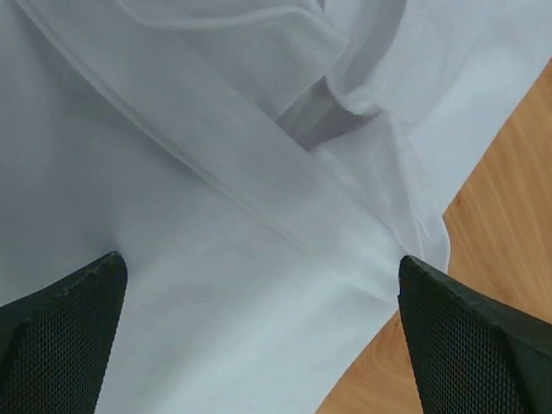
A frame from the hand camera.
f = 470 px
1. Robot, is the white cloth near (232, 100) under 10 centimeters from your finger tips? Reply YES or NO.
YES
